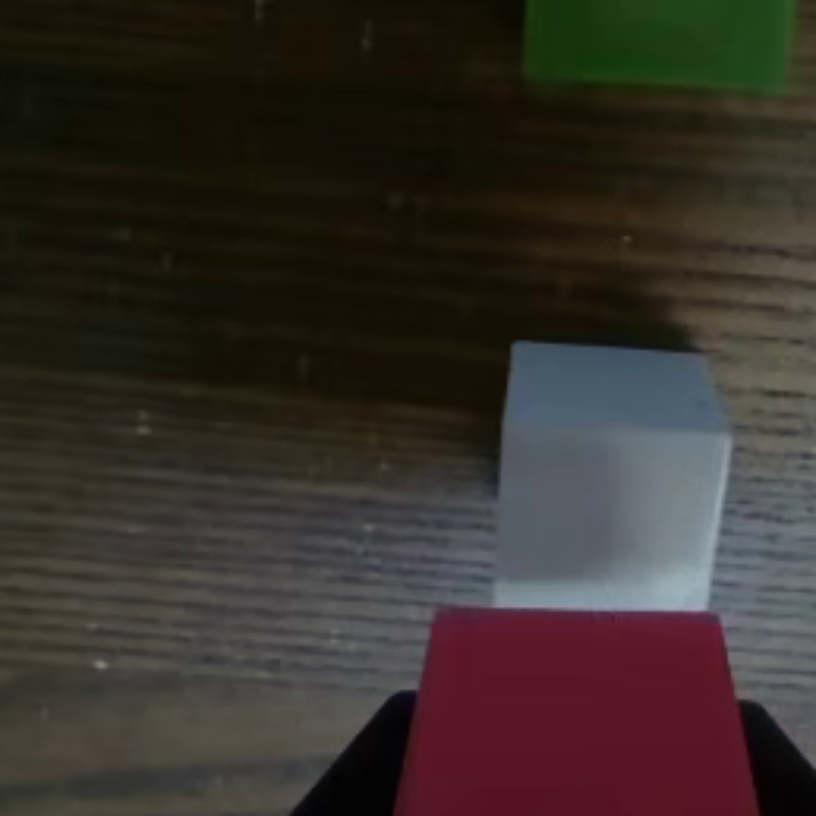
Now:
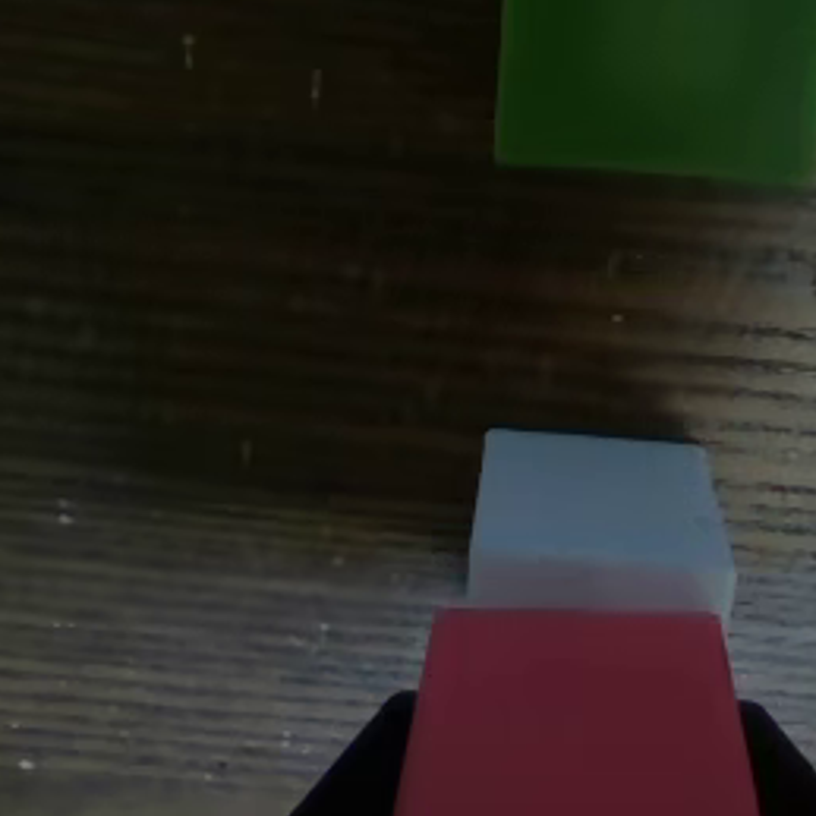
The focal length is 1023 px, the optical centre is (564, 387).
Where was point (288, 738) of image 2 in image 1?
[336, 636]
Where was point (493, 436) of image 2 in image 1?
[518, 348]
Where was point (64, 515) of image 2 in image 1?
[141, 426]
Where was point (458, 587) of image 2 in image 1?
[489, 490]
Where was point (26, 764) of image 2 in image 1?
[101, 664]
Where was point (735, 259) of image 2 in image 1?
[727, 185]
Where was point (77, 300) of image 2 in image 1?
[158, 230]
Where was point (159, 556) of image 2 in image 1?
[224, 463]
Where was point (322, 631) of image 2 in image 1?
[368, 533]
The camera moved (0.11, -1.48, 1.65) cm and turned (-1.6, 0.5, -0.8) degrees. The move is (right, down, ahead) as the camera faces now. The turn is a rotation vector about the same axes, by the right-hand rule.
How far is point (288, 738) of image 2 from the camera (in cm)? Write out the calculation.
Same point in image 1: (336, 636)
Lens distortion: small
With the camera's turn undone = (336, 636) rotated by (1.6, -0.5, 0.8) degrees = (325, 603)
Shift in y = 603 - 738 = -135 px
Pixels from centre = 603 - 387 = 216 px
Depth = (focal length * move down - pixels from centre * move ahead) / shift = (1023 * (-1.48) - 216 * 1.65) / (-135) = (-1514.04 - 356.4) / (-135) = -1870.44 / (-135) = 13.9 cm
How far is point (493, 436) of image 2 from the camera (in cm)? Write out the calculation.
Same point in image 1: (518, 348)
Lens distortion: small
With the camera's turn undone = (518, 348) rotated by (1.6, -0.5, 0.8) degrees = (510, 319)
Shift in y = 319 - 436 = -117 px
Pixels from centre = 319 - 387 = -68 px
Depth = (focal length * move down - pixels from centre * move ahead) / shift = (1023 * (-1.48) - (-68) * 1.65) / (-117) = (-1514.04 - (-112.2)) / (-117) = -1401.84 / (-117) = 12.0 cm
